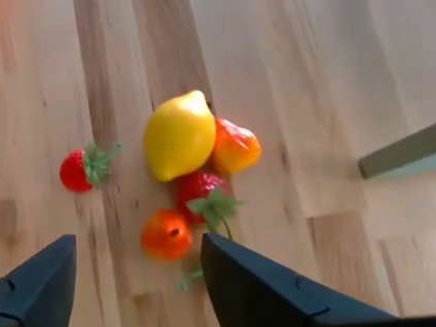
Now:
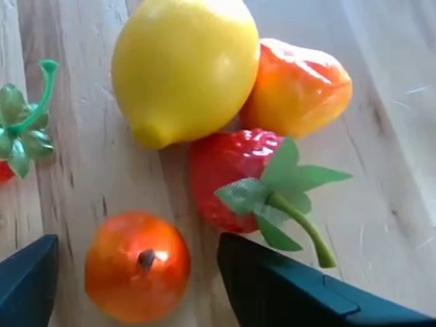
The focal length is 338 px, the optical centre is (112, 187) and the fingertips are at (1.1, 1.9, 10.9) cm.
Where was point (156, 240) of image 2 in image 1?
[177, 223]
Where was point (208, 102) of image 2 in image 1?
[191, 158]
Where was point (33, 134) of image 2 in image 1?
[101, 167]
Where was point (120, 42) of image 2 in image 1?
[148, 125]
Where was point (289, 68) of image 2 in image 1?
[230, 139]
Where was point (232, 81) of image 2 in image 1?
[202, 147]
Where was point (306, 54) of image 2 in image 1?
[239, 131]
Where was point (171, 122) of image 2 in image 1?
[173, 167]
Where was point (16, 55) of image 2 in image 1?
[86, 117]
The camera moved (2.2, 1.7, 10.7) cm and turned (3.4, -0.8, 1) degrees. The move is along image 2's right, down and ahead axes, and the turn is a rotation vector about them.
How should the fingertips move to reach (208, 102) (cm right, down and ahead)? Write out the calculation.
In image 1: (191, 158)
Lens distortion: small
With the camera's turn undone = (191, 158) rotated by (-3.4, 0.8, -1) degrees = (195, 177)
Disparity in y = 177 − 102 = 75 px
Pixels from centre = 177 − 187 = -10 px
Depth = (focal length × move down − pixels from centre × move ahead) ÷ disparity = (338 × 1.7 − (-10) × 10.7) ÷ 75 = (574.6 − (-107)) ÷ 75 = 681.6 ÷ 75 = 9.1 cm
Right of the camera = (x − centre x) × depth ÷ focal length = (208 − 112) × 9.1 ÷ 338 = 2.6 cm
Down from the camera = (y − centre y) × depth ÷ focal length = (102 − 187) × 9.1 ÷ 338 = -2.3 cm
From the fingertips = (right, down, depth) − fingertips = (2.6, -2.3, 9.1) − (1.1, 1.9, 10.9) = (1.5, -4.2, -1.8) cm
Between the fingers? no
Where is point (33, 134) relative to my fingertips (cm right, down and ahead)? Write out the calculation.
In image 1: (101, 167)
Lens distortion: small
With the camera's turn undone = (101, 167) rotated by (-3.4, 0.8, -1) degrees = (106, 187)
Disparity in x = 106 − 33 = 73 px
Pixels from centre = 106 − 112 = -6 px
Depth = (focal length × move right − pixels from centre × move ahead) ÷ disparity = (338 × 2.2 − (-6) × 10.7) ÷ 73 = (743.6 − (-64.2)) ÷ 73 = 807.8 ÷ 73 = 11.1 cm
Right of the camera = (x − centre x) × depth ÷ focal length = (33 − 112) × 11.1 ÷ 338 = -2.6 cm
Down from the camera = (y − centre y) × depth ÷ focal length = (134 − 187) × 11.1 ÷ 338 = -1.7 cm
From the fingertips = (right, down, depth) − fingertips = (-2.6, -1.7, 11.1) − (1.1, 1.9, 10.9) = (-3.7, -3.6, 0.2) cm
Between the fingers? no
